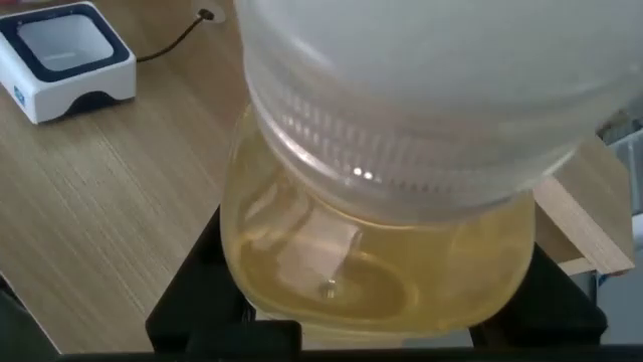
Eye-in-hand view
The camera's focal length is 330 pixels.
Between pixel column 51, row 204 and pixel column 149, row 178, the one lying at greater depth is pixel column 149, row 178.
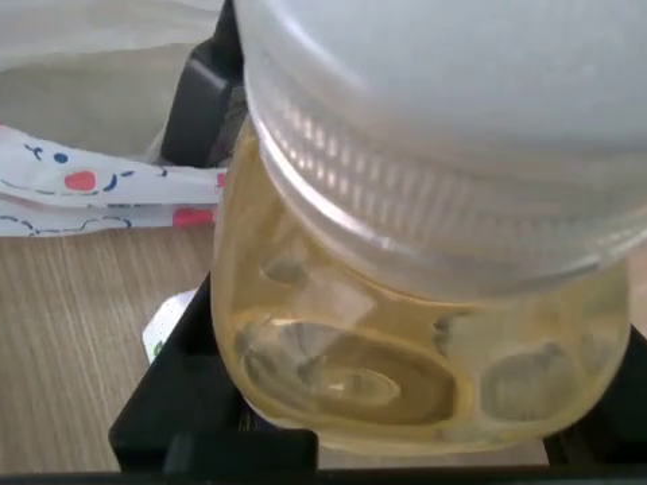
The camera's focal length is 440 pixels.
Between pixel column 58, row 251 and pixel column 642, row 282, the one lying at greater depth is pixel column 642, row 282.
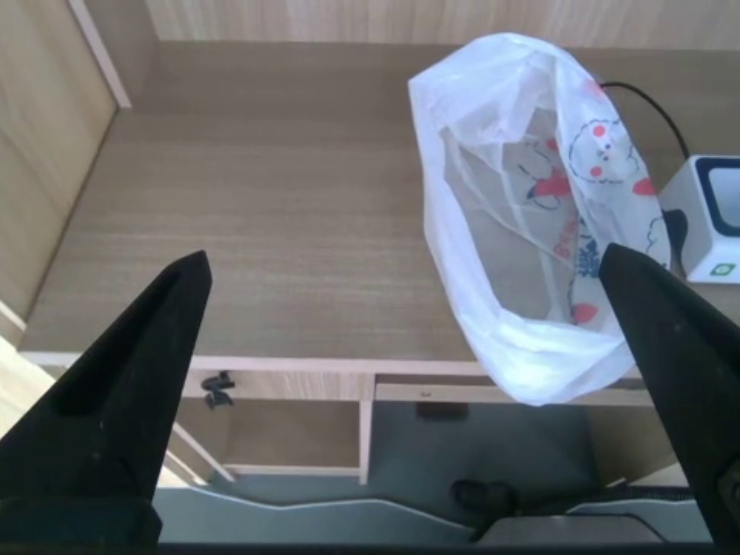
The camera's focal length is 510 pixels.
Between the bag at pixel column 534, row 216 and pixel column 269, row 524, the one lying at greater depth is pixel column 269, row 524.
